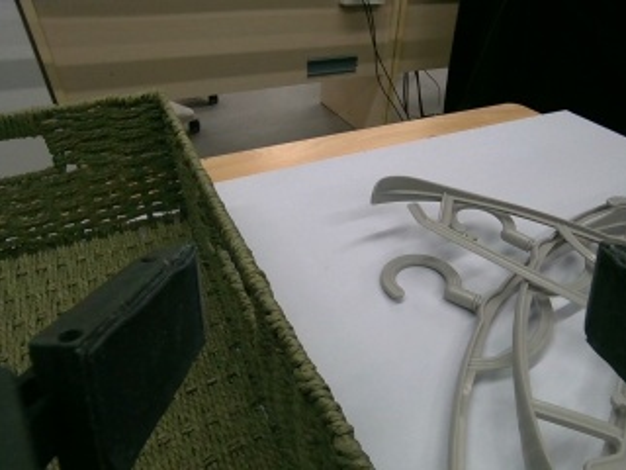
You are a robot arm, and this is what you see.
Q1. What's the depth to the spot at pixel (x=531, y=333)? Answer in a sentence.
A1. Looking through the camera, the spot at pixel (x=531, y=333) is about 29.8 cm away.

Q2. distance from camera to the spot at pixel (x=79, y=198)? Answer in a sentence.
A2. The estimated depth of the spot at pixel (x=79, y=198) from the camera is 35.5 cm.

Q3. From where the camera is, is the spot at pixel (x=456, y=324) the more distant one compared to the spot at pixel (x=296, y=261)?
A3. nope

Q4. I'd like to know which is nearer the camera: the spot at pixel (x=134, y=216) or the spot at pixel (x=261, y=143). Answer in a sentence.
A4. Of the spot at pixel (x=134, y=216) and the spot at pixel (x=261, y=143), the lower depth value goes to the spot at pixel (x=134, y=216).

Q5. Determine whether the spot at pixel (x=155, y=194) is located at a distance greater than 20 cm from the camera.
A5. yep

